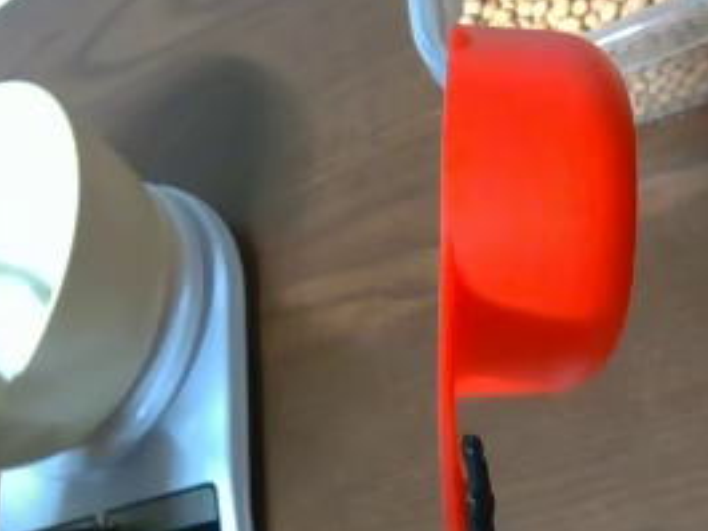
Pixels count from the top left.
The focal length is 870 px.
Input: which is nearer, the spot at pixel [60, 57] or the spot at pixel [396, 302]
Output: spot at pixel [396, 302]
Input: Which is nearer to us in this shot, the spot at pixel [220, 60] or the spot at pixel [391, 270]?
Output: spot at pixel [391, 270]
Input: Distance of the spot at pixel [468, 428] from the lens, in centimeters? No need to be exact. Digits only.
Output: 31
